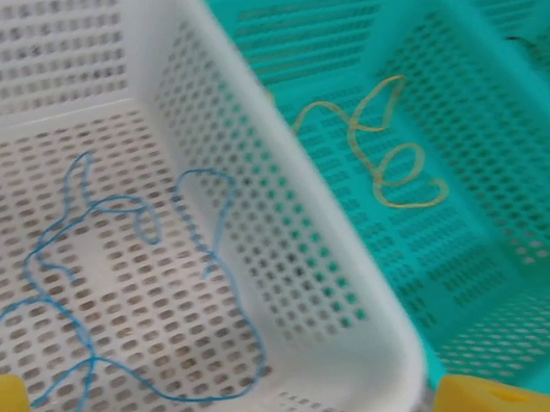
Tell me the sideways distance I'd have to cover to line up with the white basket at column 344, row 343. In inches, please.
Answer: Right by 2.7 inches
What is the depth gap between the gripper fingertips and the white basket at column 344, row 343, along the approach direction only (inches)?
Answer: 5.1 inches
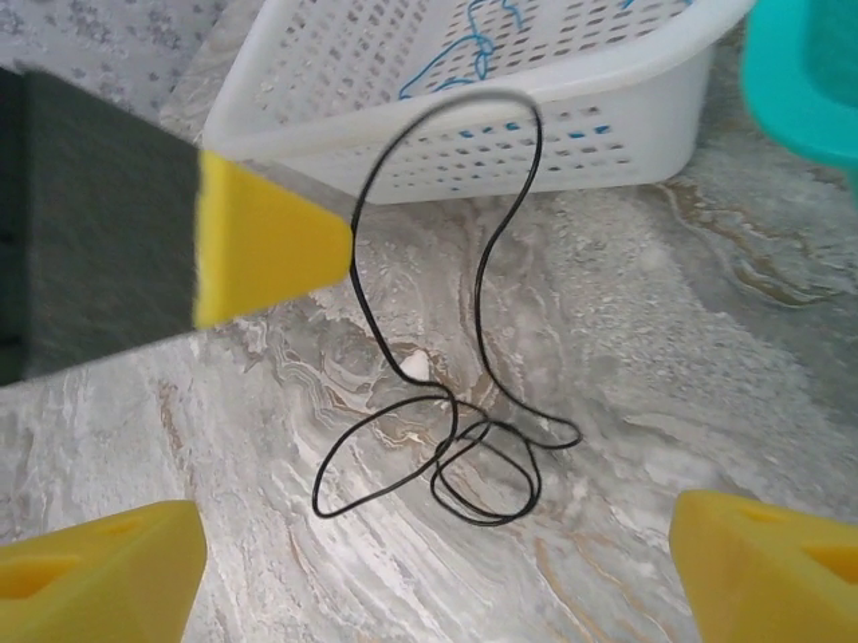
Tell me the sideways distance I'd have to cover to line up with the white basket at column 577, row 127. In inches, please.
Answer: Right by 2.1 inches
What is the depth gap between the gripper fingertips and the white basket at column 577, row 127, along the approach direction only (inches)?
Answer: 5.4 inches
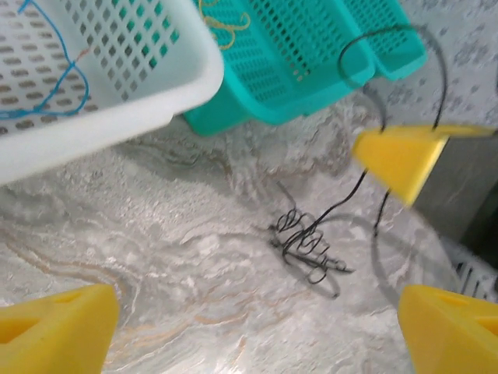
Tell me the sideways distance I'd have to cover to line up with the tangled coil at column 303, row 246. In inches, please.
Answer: Right by 2.1 inches
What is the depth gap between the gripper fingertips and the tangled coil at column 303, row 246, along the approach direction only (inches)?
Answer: 8.4 inches
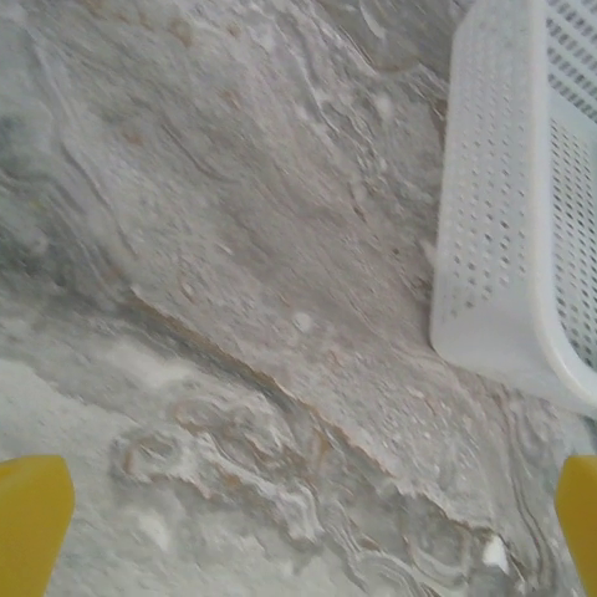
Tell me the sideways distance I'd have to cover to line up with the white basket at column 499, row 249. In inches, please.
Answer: Right by 3.5 inches
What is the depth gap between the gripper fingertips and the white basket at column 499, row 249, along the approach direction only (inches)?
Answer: 5.9 inches
